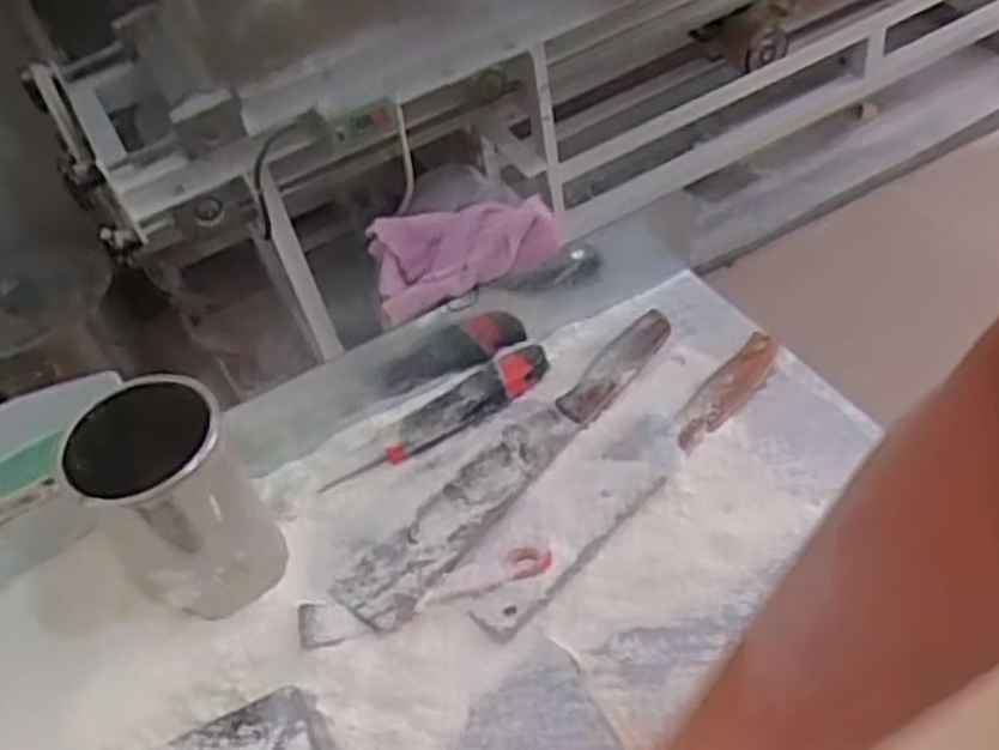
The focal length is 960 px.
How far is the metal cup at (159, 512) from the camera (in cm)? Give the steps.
Edge pixels: (110, 392), (245, 605)
True size ≈ 15.7 cm
Apparent size = √((245 − 110)² + (605 − 392)²) = 252 px
Distance from the camera = focal length × true size / apparent size = 960 × 15.7 / 252 = 59.8 cm
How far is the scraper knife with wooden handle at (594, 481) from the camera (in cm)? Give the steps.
Edge pixels: (753, 332), (470, 617)
True size ≈ 27.5 cm
Apparent size = √((753 − 470)² + (617 − 332)²) = 402 px
Distance from the camera = focal length × true size / apparent size = 960 × 27.5 / 402 = 65.7 cm
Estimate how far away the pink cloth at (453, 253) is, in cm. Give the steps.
Edge pixels: (379, 293), (555, 216)
True size ≈ 13.6 cm
Apparent size = √((555 − 379)² + (293 − 216)²) = 192 px
Distance from the camera = focal length × true size / apparent size = 960 × 13.6 / 192 = 68.0 cm
